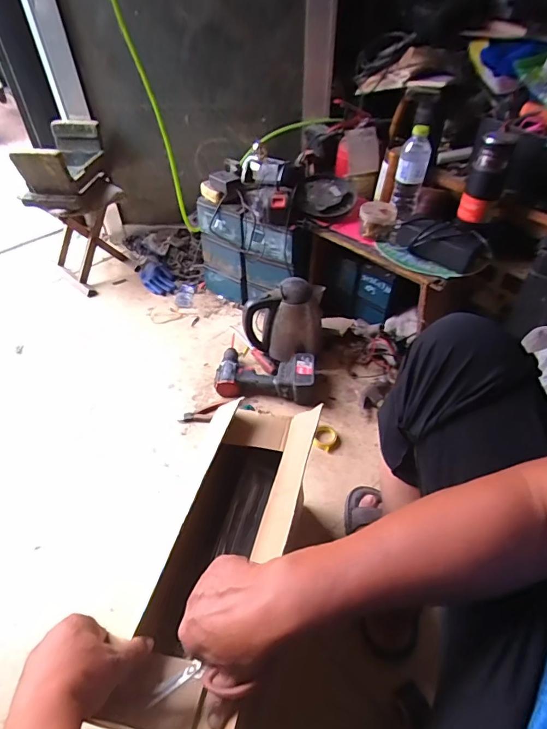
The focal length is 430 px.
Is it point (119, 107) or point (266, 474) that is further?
point (119, 107)

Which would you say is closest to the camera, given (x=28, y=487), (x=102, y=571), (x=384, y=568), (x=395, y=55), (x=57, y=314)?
(x=384, y=568)

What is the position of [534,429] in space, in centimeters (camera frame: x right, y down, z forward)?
(28.4, 7.0, 46.5)

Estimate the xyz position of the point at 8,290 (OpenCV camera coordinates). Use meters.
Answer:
(-0.912, -0.257, 1.473)

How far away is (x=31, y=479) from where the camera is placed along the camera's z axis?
0.935 m

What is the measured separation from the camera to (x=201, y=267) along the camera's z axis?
1.395 metres

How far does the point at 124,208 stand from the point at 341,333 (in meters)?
0.933

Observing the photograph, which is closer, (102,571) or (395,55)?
(102,571)

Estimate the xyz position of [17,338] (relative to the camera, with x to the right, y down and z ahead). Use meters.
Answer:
(-0.771, -0.078, 1.290)

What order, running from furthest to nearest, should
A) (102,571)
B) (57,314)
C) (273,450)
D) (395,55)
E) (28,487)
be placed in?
1. (57,314)
2. (395,55)
3. (28,487)
4. (102,571)
5. (273,450)

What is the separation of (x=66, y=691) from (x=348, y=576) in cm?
24.2

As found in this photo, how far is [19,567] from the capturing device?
81.0 centimetres

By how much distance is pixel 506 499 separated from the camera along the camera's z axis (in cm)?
33.3

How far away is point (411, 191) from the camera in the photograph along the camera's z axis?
107.3 cm

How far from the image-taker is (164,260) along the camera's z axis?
1.475 m

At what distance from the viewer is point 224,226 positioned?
1.194m

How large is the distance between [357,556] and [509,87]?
1.233 meters

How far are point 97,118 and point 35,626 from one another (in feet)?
4.404

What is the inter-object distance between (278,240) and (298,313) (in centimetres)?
20.9

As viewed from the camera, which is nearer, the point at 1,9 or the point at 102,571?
the point at 102,571

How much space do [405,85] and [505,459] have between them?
1.061 metres

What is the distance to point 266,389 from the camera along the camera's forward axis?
1052 mm

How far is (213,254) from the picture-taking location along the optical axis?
49.76 inches
